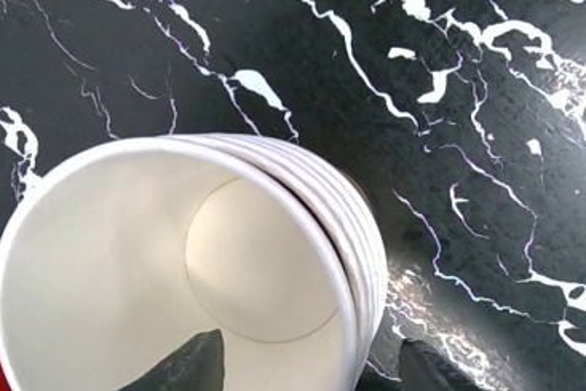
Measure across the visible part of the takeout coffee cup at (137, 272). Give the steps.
Real size ~ 8.5 cm
Endpoints: (14, 214), (357, 376)
Size in the image = sqrt((357 - 14)**2 + (376 - 214)**2) = 379 px
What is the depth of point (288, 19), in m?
0.269
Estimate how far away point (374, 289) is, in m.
0.178
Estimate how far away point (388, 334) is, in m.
0.291
